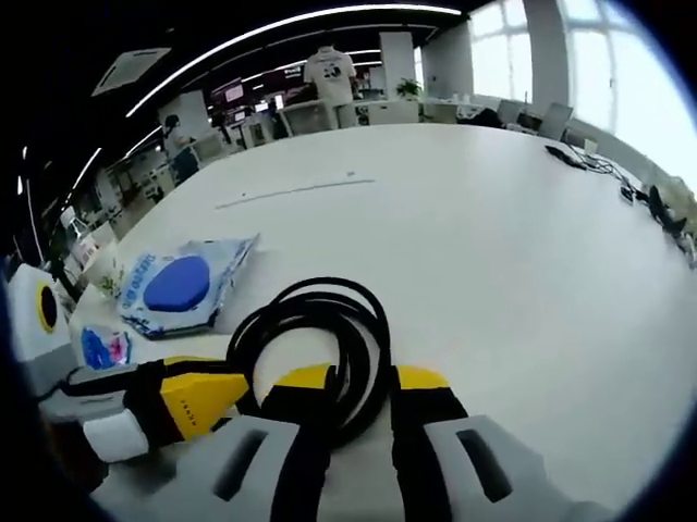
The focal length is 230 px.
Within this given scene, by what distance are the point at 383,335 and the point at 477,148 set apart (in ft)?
1.727

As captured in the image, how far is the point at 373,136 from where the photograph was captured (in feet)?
1.934

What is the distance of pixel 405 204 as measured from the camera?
0.262 metres

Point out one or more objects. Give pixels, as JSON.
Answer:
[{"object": "coiled black cable", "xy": [328, 326]}]

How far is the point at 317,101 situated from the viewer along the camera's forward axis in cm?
137.1

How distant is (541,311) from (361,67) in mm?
6091

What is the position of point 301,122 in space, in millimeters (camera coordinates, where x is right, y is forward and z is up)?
(-467, 1551, 1151)

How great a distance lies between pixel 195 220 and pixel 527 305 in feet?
1.597

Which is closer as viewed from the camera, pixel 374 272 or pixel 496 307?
pixel 496 307

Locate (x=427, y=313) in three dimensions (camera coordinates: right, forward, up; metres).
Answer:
(0.047, 0.151, -0.034)

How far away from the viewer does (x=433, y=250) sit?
7.78 inches

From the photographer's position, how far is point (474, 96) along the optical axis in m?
2.887

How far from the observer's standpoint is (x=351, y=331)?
0.458ft

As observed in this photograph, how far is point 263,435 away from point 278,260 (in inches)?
7.06

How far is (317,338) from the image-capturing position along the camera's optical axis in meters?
0.146

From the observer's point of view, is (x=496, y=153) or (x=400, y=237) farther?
(x=496, y=153)

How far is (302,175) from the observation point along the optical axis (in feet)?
1.279

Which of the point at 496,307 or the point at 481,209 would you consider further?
the point at 481,209
